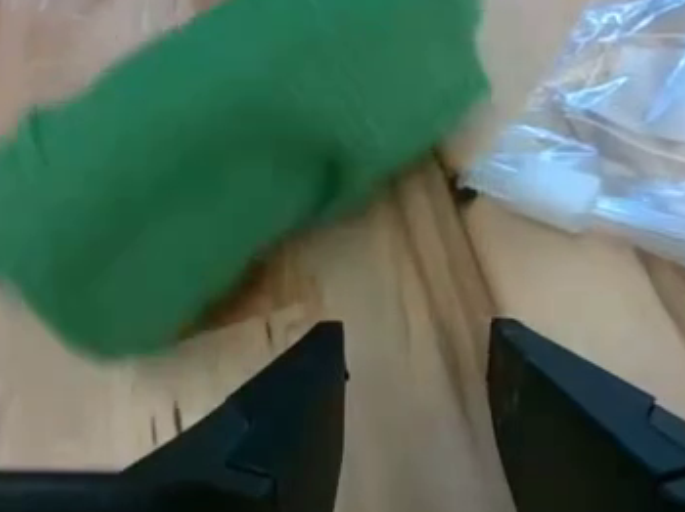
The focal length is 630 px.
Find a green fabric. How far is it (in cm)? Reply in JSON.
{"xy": [237, 135], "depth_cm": 11.0}
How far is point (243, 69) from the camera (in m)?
0.108
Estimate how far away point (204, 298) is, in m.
0.122
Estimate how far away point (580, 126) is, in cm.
12.8
